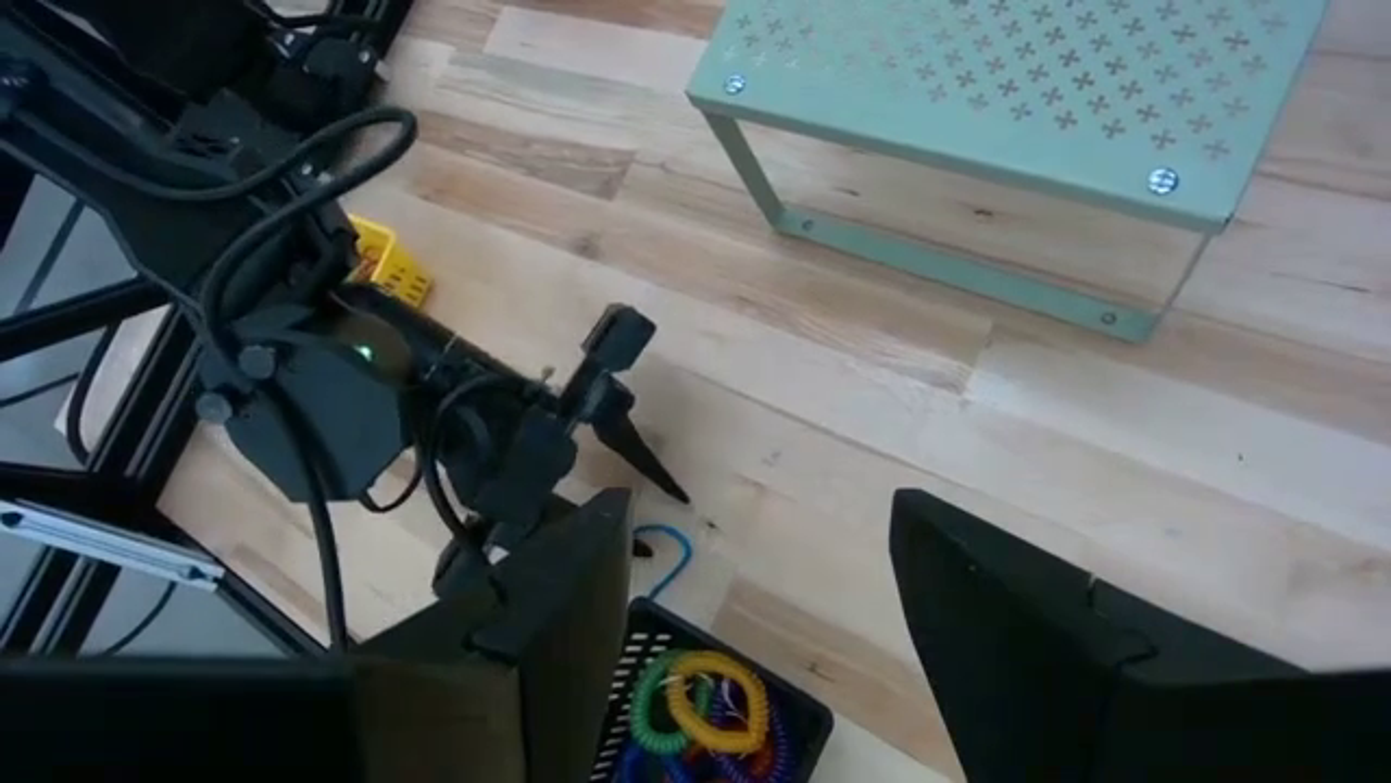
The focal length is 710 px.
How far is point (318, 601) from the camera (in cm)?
49.9
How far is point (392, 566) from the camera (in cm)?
48.3
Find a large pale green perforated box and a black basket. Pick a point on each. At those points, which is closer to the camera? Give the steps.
Large pale green perforated box: pixel (1094, 101), depth ≈ 25.1 cm
Black basket: pixel (659, 631), depth ≈ 37.7 cm
Comparison: 25.1 < 37.7
Closer: large pale green perforated box
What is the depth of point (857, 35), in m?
0.292
